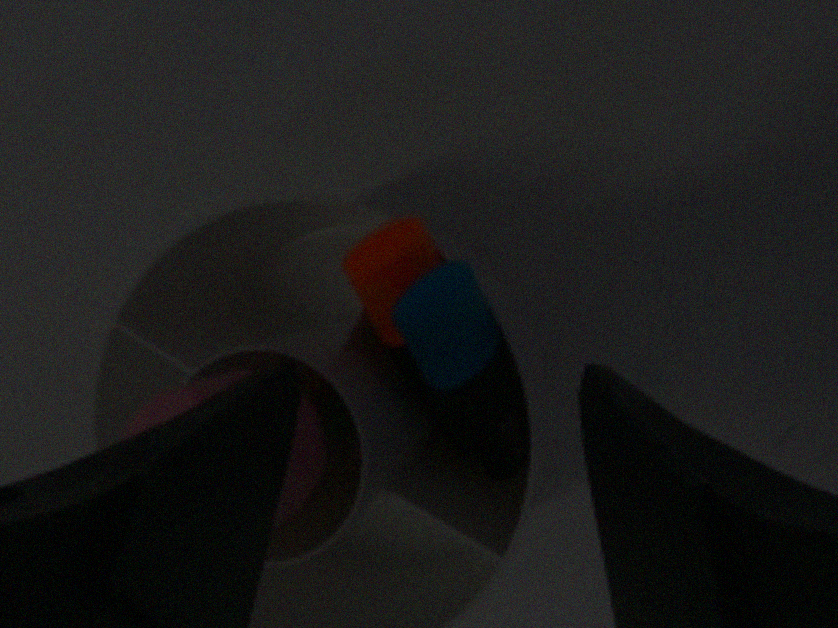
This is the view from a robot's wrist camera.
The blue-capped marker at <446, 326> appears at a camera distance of 18 cm.
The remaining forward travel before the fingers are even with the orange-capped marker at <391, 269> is 4 cm.
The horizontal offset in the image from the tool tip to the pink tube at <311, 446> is 3 cm to the left.
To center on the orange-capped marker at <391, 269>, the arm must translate left.
